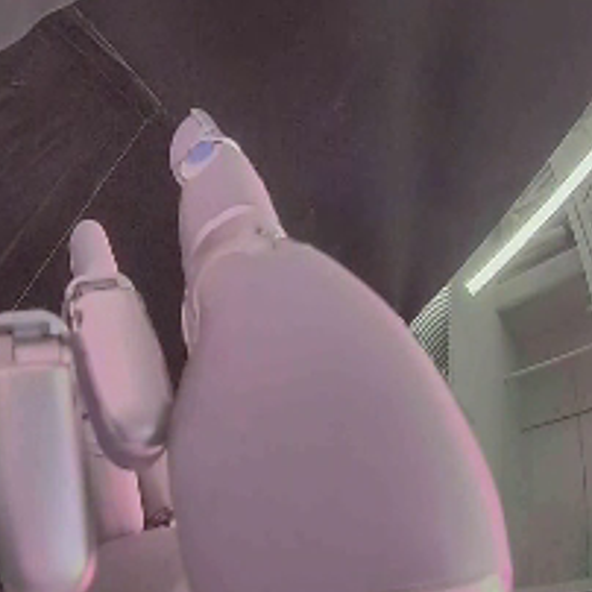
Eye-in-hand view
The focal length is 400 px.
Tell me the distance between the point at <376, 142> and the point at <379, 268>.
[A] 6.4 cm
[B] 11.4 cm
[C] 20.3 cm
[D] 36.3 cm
D

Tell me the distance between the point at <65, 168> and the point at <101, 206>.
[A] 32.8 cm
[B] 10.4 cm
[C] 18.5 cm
B

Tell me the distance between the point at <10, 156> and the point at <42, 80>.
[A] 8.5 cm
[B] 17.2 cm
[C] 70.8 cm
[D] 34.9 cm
B

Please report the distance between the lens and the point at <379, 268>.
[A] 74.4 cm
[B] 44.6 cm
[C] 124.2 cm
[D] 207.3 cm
C

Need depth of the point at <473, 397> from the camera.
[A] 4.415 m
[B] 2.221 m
B

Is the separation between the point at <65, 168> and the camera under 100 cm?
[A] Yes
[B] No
A

